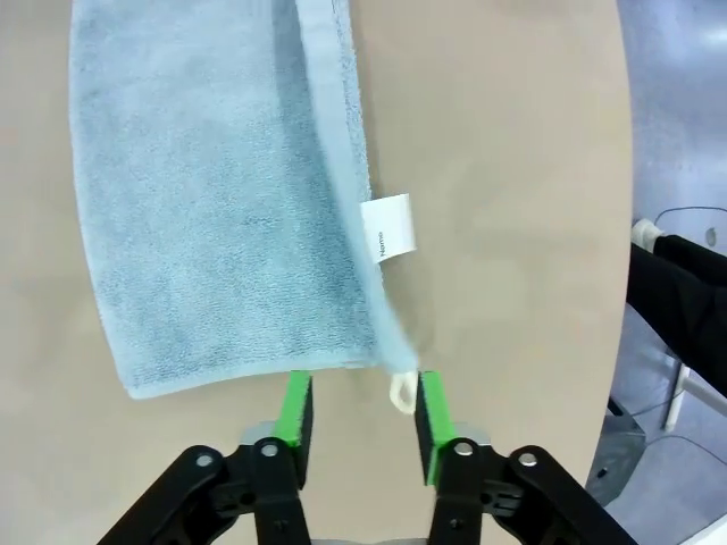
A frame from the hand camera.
Give the 3D distance separating the white label at pixel x=387, y=227 and the towel at pixel x=217, y=193. Report lengths in cm. Tell me briefly. -> Close to 9.2 centimeters.
Estimate depth: the towel at pixel x=217, y=193. Report lengths in cm. Tell me briefly. -> Approximately 20.3 centimeters.
Which is the far one, the spot at x=628, y=345 or the white label at pixel x=387, y=227? Answer in a sentence. -> The farther one is the spot at x=628, y=345.
Of the spot at x=406, y=174 and the spot at x=653, y=216, which lies nearer to the camera? Tell me briefly. -> The spot at x=406, y=174.
The spot at x=131, y=190 and the spot at x=708, y=183: which one is nearer to the camera? Tell me briefly. -> Should be the spot at x=131, y=190.
